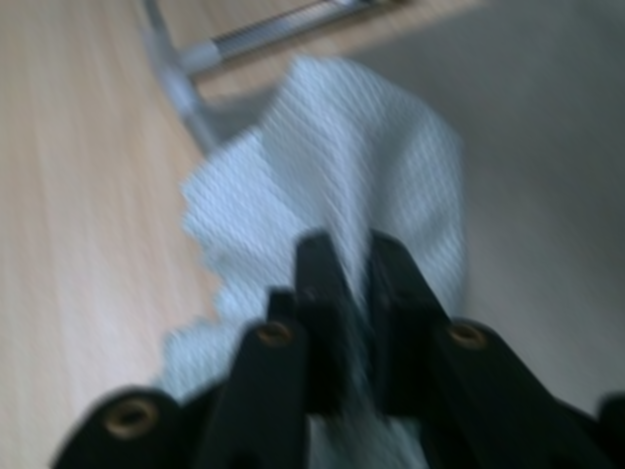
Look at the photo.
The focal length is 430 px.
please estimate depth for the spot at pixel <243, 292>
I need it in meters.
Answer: 0.101m
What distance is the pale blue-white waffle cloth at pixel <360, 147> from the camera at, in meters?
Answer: 0.093m
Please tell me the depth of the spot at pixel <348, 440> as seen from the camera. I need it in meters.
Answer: 0.080m
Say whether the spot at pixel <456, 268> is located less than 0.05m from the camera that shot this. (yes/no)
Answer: no
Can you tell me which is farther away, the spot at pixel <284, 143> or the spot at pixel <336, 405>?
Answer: the spot at pixel <284, 143>
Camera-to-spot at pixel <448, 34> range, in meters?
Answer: 0.190m
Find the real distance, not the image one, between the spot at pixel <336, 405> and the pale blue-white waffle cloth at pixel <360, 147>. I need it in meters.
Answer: 0.053m
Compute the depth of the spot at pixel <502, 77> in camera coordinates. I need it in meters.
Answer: 0.176m
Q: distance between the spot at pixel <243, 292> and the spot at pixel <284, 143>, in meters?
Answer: 0.037m
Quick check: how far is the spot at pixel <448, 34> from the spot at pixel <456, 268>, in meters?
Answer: 0.128m
